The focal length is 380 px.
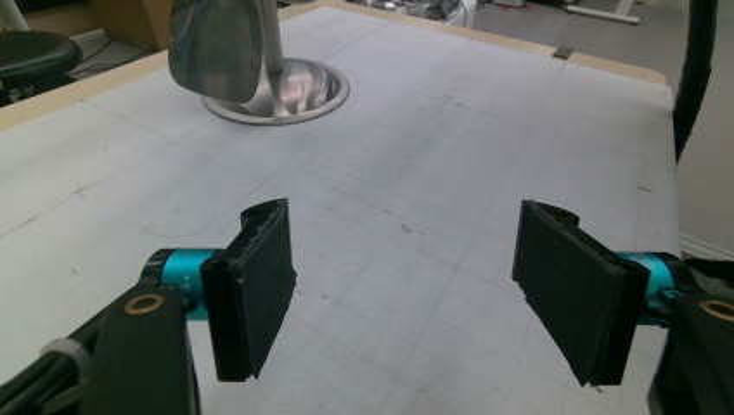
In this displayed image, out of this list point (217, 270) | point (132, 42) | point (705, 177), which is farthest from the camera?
point (132, 42)

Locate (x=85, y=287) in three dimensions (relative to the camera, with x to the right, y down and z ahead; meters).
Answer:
(-0.155, 0.046, 0.207)

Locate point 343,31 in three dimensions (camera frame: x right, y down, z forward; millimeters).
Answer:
(-30, -244, 524)

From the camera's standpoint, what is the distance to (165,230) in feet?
0.788

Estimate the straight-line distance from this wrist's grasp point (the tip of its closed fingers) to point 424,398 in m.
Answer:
0.102

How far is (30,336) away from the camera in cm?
18.5

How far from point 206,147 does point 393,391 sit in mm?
239

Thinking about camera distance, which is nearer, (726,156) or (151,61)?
(151,61)

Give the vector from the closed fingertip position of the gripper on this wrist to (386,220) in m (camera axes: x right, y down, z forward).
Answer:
(0.004, 0.003, 0.143)

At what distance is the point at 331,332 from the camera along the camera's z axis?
0.636 feet

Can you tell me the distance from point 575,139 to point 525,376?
24.6cm

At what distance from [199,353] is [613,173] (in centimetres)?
32.7

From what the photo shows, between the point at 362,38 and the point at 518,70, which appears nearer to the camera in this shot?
the point at 518,70

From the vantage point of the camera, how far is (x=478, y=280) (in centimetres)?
22.2

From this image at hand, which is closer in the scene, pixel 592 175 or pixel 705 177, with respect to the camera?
pixel 592 175

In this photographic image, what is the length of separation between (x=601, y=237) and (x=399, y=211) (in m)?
0.138

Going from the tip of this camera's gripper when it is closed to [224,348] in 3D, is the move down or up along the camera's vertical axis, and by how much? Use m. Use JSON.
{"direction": "down", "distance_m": 0.022}

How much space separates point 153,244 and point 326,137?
16.0 cm

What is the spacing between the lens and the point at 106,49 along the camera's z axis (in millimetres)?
1900

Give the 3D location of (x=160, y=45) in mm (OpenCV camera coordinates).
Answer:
(-997, -780, 1810)

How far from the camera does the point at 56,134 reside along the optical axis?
0.315 m

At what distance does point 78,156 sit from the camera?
0.293 meters

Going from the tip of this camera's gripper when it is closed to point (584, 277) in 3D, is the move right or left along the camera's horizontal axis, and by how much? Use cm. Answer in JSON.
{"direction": "right", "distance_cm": 3.3}

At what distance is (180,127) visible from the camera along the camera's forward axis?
0.330 meters

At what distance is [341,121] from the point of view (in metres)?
0.347

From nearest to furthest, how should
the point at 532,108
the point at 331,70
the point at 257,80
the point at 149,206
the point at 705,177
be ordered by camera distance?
the point at 149,206 < the point at 257,80 < the point at 532,108 < the point at 331,70 < the point at 705,177

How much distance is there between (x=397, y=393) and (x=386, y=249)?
0.087 m
